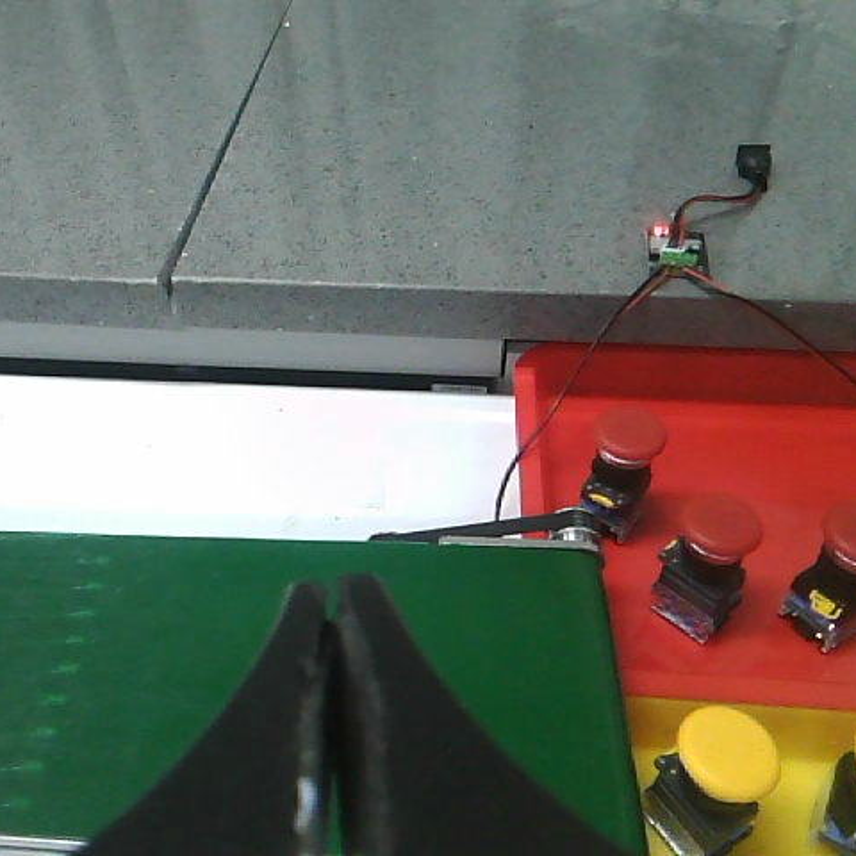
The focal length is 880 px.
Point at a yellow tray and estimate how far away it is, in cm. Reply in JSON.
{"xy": [814, 739], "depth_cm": 41.0}
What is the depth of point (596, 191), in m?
0.621
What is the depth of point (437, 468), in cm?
56.7
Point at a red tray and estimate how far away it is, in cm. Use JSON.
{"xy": [767, 428], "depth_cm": 57.2}
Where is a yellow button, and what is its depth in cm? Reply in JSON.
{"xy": [726, 749], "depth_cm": 34.5}
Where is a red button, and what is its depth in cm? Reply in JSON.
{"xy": [628, 432], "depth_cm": 47.1}
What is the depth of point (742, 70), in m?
0.752
